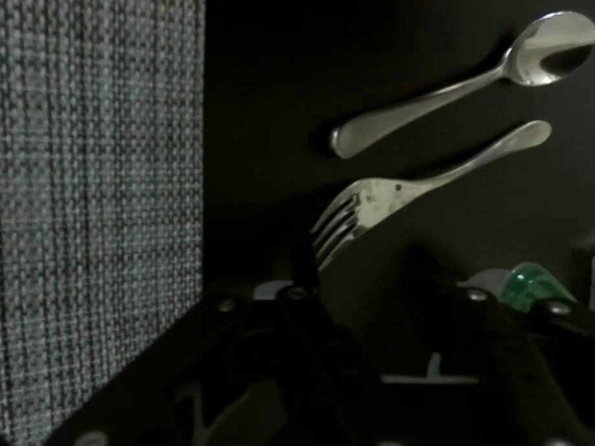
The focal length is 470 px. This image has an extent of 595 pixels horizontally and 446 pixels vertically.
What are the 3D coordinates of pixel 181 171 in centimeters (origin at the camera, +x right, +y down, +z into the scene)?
(-3.6, -1.6, 14.6)

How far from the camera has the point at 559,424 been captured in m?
0.076

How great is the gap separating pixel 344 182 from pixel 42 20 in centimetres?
11.5

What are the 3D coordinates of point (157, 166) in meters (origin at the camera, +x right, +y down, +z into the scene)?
(-0.042, -0.017, 0.141)

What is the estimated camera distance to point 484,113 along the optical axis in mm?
235

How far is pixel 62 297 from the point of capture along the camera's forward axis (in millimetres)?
130

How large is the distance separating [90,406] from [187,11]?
11.1 centimetres

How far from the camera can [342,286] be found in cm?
19.9

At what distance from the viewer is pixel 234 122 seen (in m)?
0.155

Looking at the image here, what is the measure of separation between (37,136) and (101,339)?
6.2cm

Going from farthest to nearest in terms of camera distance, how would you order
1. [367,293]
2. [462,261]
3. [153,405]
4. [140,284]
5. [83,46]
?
1. [462,261]
2. [367,293]
3. [140,284]
4. [83,46]
5. [153,405]

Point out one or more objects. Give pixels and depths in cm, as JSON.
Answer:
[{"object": "silver fork", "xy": [402, 191], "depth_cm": 20.9}, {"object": "silver spoon", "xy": [437, 104], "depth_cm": 21.1}]

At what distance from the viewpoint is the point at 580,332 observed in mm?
114

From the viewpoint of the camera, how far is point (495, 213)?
0.847 feet

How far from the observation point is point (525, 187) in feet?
0.888

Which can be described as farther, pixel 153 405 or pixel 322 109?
pixel 322 109

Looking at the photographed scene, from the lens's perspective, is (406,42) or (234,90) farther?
(406,42)

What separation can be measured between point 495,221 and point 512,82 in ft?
0.234
